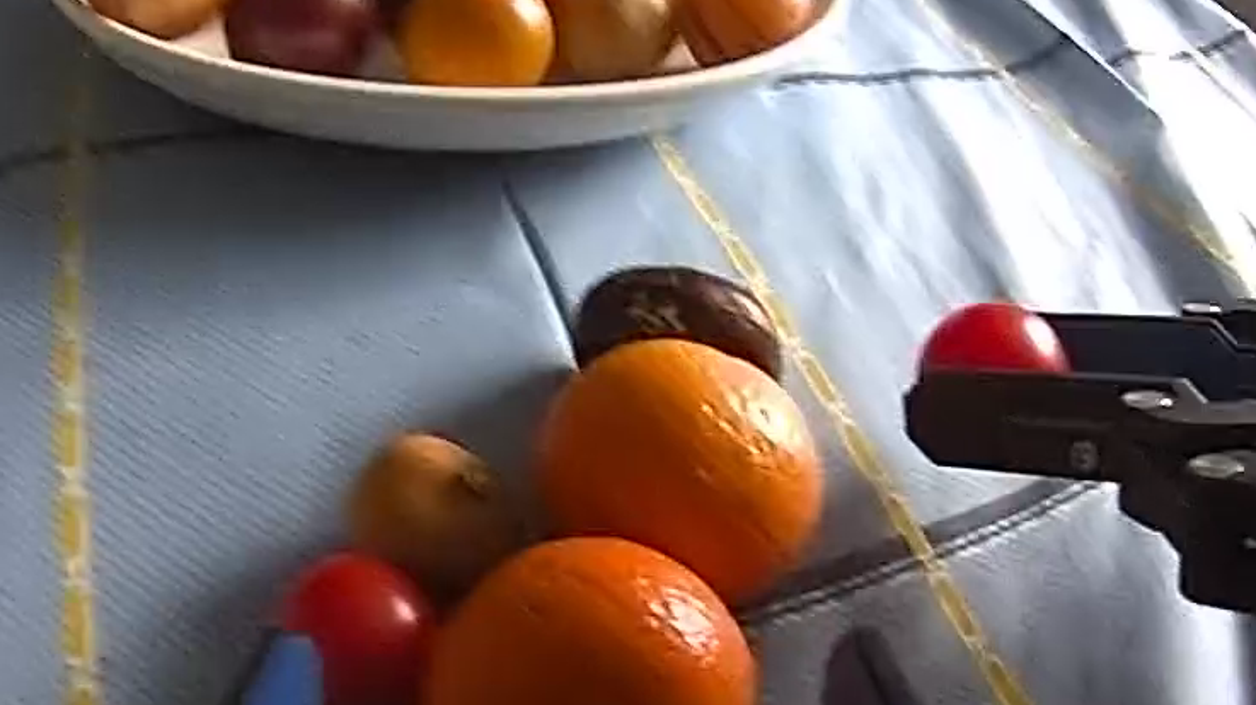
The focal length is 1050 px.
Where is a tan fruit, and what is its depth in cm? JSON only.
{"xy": [432, 508], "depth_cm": 16.3}
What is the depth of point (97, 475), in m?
0.184
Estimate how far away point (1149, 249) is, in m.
0.288
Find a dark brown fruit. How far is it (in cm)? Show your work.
Location: (677, 319)
Endpoints: (572, 312), (780, 328)
Size in pixels = √((780 − 572)² + (328 − 312)²) = 209 px
Actual size ≈ 3.9 cm
Depth = focal length × actual size ÷ size in pixels = 1050 × 3.9 ÷ 209 = 19.6 cm
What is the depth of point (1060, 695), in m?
0.176
